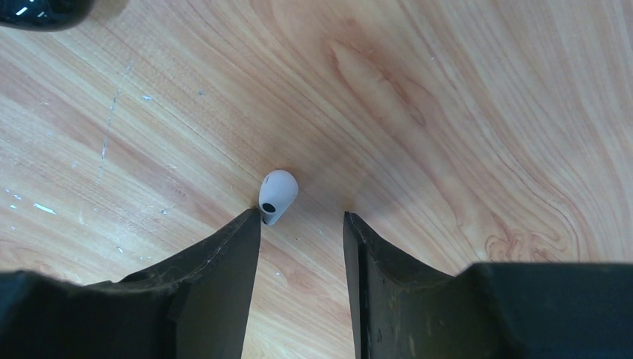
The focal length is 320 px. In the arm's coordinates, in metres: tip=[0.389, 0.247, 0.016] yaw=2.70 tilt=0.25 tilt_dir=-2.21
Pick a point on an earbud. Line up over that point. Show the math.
Earbud: pixel (280, 187)
Where the gripper would land: (300, 214)
Gap right in the picture ≈ -0.007 m
Gap up in the picture ≈ 0.024 m
Picture right, in the arm's axes = (cos(yaw), sin(yaw)) = (cos(2.70), sin(2.70)) = (-0.904, 0.427)
Picture up, in the arm's axes = (-sin(yaw), cos(yaw)) = (-0.427, -0.904)
Move = gap right * picture right + gap up * picture up = -0.007 * (-0.904, 0.427) + 0.024 * (-0.427, -0.904) = (-0.004, -0.025) m
Goal = tip + move = (0.389, 0.247) + (-0.004, -0.025) = (0.385, 0.222) m
Distance to move = sqrt((-0.004)^2 + (-0.025)^2) = 0.025 m
Lined up already (within 0.02 m)? 0.025 >= 0.02, so no
